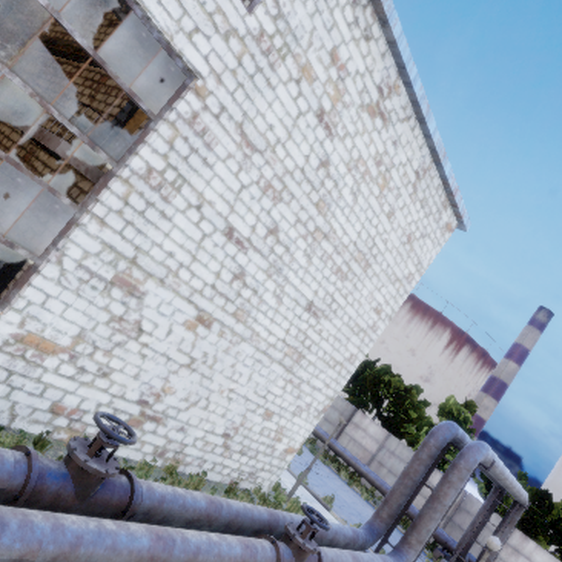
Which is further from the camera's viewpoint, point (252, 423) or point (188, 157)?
point (252, 423)

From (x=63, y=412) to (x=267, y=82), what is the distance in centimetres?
750

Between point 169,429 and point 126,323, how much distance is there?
331cm

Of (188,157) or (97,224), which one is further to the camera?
(188,157)

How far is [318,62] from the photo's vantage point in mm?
10200

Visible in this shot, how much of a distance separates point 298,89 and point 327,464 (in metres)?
24.1

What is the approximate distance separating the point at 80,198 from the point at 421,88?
8521 millimetres

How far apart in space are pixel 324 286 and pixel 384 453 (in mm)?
22114

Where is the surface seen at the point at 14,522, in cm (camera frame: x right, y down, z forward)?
(-247, 225, 463)

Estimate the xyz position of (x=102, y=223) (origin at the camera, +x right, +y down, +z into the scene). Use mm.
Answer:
(-3061, -986, 8586)

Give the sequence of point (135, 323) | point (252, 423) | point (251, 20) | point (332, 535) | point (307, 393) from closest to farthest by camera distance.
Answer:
point (251, 20)
point (135, 323)
point (332, 535)
point (252, 423)
point (307, 393)

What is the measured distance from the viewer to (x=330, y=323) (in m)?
14.2

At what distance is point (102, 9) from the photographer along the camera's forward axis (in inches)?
614

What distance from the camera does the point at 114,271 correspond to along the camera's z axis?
9087 mm

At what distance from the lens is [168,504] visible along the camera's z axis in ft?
24.1

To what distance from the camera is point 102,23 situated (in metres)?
15.0

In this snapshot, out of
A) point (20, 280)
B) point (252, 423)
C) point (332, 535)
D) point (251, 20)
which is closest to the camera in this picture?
point (20, 280)

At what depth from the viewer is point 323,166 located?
37.6 ft

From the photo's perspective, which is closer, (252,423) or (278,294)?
(278,294)

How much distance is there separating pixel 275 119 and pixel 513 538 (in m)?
26.7

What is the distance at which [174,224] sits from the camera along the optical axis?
952 cm

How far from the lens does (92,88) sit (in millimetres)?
12991

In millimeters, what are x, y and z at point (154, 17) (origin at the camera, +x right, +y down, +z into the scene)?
(-1964, -4110, 7818)
